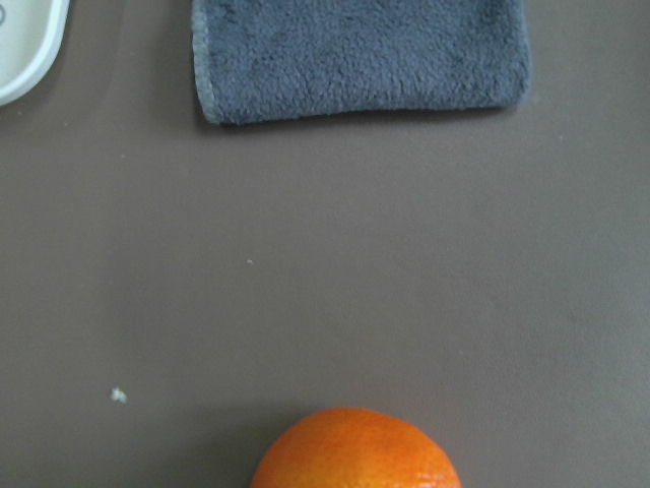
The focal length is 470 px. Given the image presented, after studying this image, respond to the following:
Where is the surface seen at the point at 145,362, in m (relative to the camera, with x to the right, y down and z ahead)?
(-0.070, 0.046, 0.182)

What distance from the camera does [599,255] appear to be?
0.592 feet

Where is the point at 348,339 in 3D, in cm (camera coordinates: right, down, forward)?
(0.9, 3.7, 18.1)

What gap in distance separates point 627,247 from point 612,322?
29mm

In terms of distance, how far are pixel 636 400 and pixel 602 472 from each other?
3.0 cm

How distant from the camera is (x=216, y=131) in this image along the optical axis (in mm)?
186

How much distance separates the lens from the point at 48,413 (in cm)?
18.2

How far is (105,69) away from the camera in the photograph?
0.189m

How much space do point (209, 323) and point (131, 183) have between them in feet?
0.208

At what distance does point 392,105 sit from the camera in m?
0.176

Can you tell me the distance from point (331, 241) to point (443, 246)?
43mm

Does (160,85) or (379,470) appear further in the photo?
(160,85)

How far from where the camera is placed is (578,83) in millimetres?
185

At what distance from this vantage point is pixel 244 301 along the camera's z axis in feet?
0.598

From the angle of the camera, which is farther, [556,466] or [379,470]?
[556,466]

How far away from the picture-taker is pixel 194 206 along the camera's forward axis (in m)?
0.185

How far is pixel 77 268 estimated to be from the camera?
7.26 inches

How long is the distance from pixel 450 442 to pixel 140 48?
0.196 metres

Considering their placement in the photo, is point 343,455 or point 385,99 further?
point 385,99

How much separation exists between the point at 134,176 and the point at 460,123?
13.0cm

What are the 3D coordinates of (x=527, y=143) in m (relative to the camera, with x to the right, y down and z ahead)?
(0.079, -0.039, 0.183)
